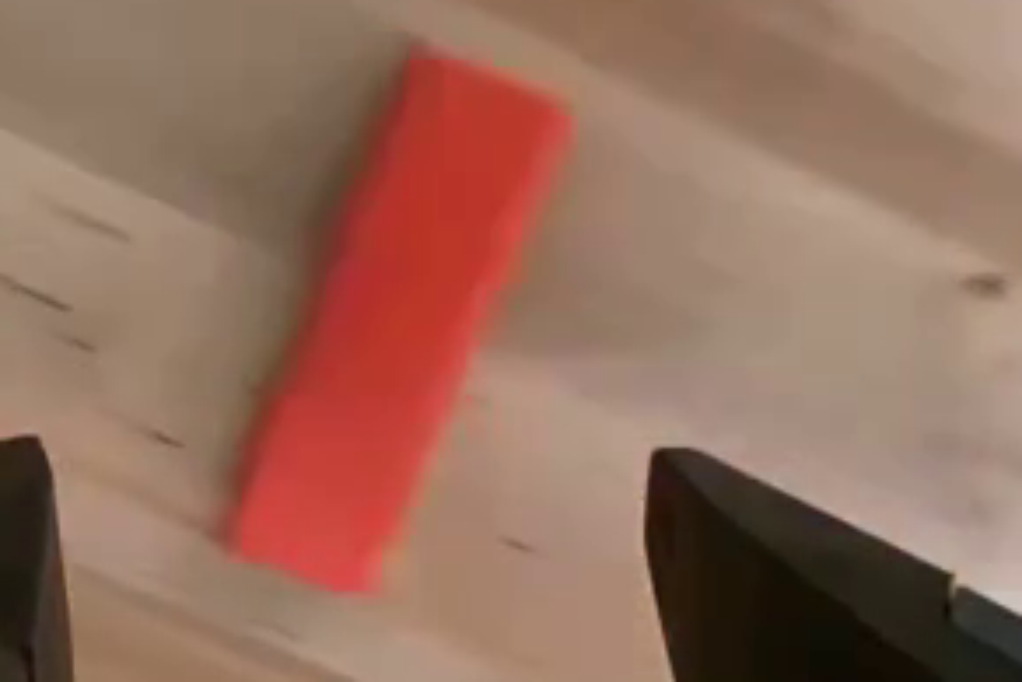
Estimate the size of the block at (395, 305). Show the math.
Physical size ≈ 8.6 cm
Opposite edges: (282, 570), (496, 72)
Apparent size = √((496 - 282)² + (570 - 72)²) = 542 px
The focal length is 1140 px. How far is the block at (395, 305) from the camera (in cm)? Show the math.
Depth = focal length × physical size / apparent size = 1140 × 8.6 / 542 = 18.1 cm
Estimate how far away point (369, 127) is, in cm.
17.1
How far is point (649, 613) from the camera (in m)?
0.19
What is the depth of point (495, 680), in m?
0.19
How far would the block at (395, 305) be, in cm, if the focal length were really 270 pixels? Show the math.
Depth = focal length × physical size / apparent size = 270 × 8.6 / 542 = 4.3 cm
